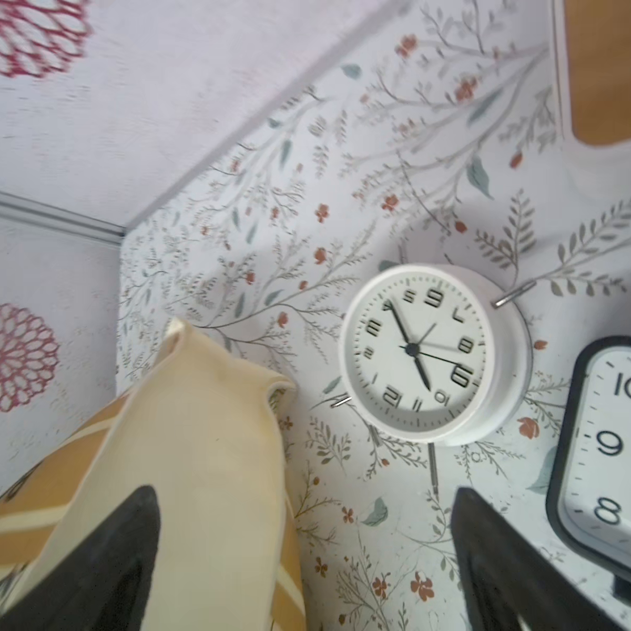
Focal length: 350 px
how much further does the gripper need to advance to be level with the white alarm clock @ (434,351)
12.0 cm in the pointing direction.
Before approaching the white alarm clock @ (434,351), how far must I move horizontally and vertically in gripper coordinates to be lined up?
The gripper should go 7.7 cm right and 3.0 cm down.
